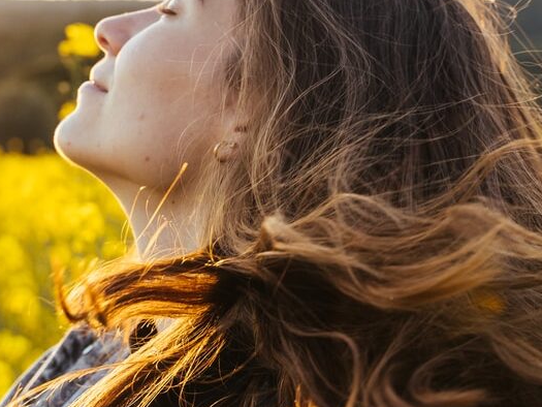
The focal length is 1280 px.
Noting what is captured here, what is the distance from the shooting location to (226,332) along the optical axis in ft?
5.62

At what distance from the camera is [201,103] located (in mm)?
1883

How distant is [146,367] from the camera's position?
1760mm

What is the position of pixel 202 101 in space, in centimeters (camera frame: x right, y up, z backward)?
(-10, 15, -188)

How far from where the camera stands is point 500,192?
1735mm

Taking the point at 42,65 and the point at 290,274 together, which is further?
the point at 42,65

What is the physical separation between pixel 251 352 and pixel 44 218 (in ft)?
11.8

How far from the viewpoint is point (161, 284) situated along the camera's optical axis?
5.43 feet

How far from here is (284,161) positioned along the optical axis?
5.75 ft

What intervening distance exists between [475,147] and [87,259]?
90.6 inches

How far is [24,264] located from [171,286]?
4.44 m

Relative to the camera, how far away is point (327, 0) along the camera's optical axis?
6.01 ft

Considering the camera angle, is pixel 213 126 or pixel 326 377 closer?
pixel 326 377

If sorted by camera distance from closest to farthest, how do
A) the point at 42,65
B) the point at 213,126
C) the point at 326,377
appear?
the point at 326,377
the point at 213,126
the point at 42,65

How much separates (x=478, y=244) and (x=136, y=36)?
72 cm

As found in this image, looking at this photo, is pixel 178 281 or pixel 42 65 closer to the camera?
pixel 178 281

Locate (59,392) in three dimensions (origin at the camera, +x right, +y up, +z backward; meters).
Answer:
(-0.36, -0.32, -2.15)

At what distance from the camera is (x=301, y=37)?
182cm

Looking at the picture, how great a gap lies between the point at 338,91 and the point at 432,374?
463 mm

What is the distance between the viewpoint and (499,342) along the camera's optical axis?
1485 millimetres

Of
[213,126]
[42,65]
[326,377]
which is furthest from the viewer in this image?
[42,65]

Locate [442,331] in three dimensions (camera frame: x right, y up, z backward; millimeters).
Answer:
(196, -148, -1524)

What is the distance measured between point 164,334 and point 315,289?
0.97 ft
